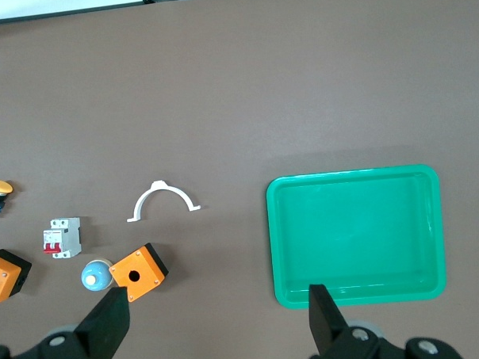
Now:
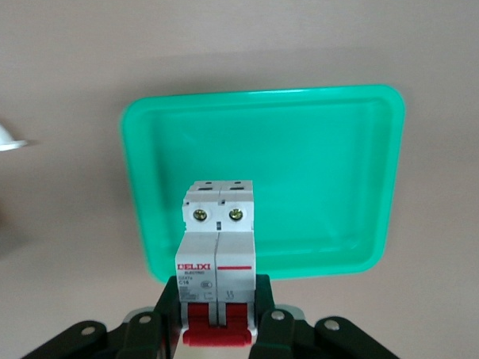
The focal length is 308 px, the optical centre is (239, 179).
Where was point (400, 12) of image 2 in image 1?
[422, 126]
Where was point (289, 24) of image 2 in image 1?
[360, 136]
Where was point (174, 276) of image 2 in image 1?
on the gripper
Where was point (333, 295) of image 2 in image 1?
[412, 326]
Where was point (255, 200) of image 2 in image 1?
[346, 245]
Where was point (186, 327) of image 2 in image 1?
on the gripper
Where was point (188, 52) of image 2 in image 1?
[302, 153]
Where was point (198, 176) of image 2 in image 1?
[308, 228]
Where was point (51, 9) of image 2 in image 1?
[230, 134]
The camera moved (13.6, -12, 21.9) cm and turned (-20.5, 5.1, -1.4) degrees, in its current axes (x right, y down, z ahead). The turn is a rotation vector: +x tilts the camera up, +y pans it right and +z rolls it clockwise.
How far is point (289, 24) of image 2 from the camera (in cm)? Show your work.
In image 1: (360, 136)
Lens distortion: small
Without the rotation = (360, 136) rotated by (20.5, -5.1, 1.4) degrees = (344, 19)
Shift in x = 344 - 289 = 55 px
Pixels from centre = 344 - 239 = 105 px
Depth = (focal length * move right - pixels from centre * move ahead) / shift = (308 * 13.6 - 105 * 21.9) / 55 = (4188.8 - 2299.5) / 55 = 1889.3 / 55 = 34.4 cm
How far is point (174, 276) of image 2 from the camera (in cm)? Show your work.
In image 1: it moves with the camera, so can't triangulate
Depth ≈ 15.6 cm
